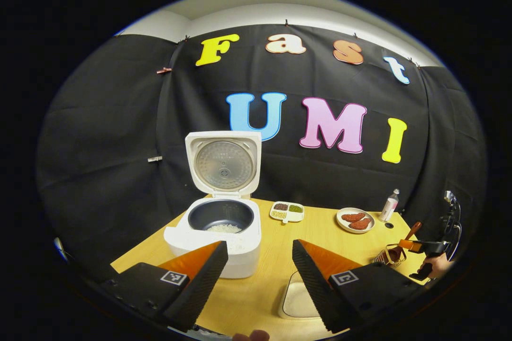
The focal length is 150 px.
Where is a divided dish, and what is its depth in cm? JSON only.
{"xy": [287, 211], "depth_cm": 68.9}
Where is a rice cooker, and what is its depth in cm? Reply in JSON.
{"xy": [219, 237], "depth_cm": 29.6}
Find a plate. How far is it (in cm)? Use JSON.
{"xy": [355, 220], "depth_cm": 56.8}
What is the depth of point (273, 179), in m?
0.823
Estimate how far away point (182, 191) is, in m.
0.964
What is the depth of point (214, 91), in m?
0.724
